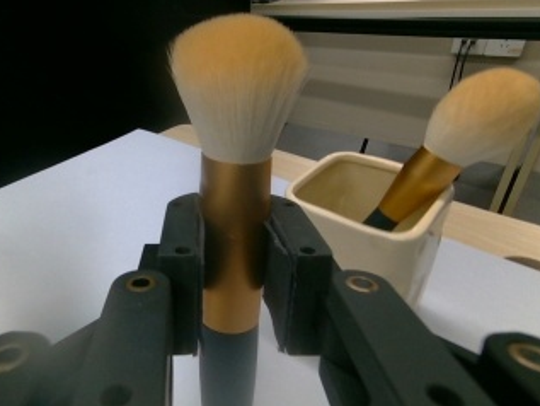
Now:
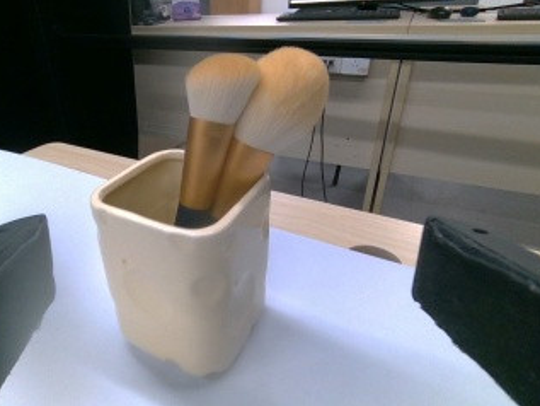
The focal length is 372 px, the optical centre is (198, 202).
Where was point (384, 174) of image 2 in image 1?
[524, 172]
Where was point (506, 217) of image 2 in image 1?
out of view
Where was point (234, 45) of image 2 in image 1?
[362, 26]
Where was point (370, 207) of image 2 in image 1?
[500, 208]
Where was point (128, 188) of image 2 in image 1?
[309, 184]
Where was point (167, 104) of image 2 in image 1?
hidden
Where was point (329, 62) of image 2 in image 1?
[470, 42]
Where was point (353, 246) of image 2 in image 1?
[508, 256]
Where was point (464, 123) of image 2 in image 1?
out of view
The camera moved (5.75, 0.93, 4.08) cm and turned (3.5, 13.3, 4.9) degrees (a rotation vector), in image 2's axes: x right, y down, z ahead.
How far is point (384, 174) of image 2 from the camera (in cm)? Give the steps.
Match in image 1: (524, 172)
Lens distortion: small
Without the rotation = (524, 172) rotated by (-3.5, -13.3, -4.9) degrees = (392, 177)
Shift in x = 392 - 384 = 8 px, too small to triangulate
Depth ≈ 136.9 cm
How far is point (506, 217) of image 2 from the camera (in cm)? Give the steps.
Match in image 1: out of view, so can't triangulate
Depth ≈ 142.1 cm
